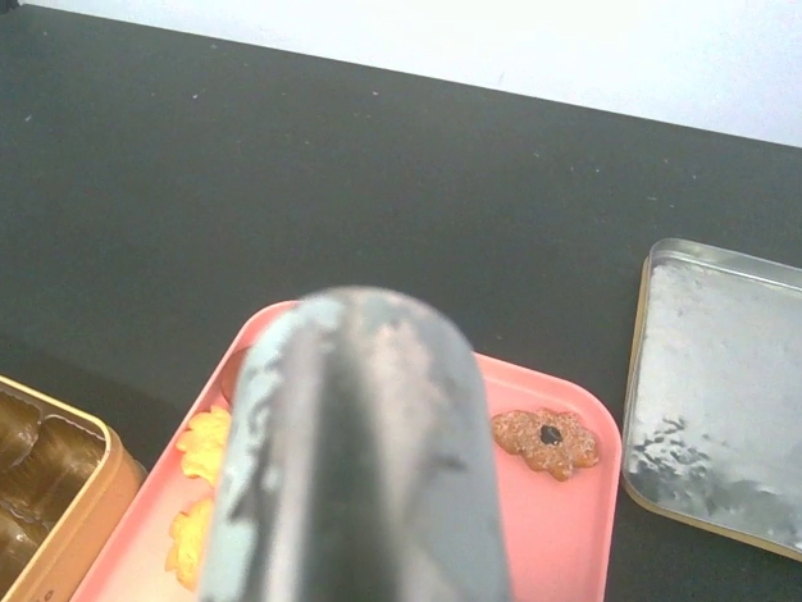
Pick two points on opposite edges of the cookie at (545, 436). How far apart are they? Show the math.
True span ≈ 3.3 cm
Opposite edges: (545, 409), (545, 470)
Apparent span = 470 - 409 = 61 px
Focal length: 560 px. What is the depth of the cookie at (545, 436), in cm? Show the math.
Depth = focal length · true span / apparent span = 560 · 3.3 / 61 = 30.3 cm
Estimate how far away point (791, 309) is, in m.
0.342
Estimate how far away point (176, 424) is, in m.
0.315
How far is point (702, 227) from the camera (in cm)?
39.1
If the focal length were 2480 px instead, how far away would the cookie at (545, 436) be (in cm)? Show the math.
Depth = focal length · true span / apparent span = 2480 · 3.3 / 61 = 134.2 cm
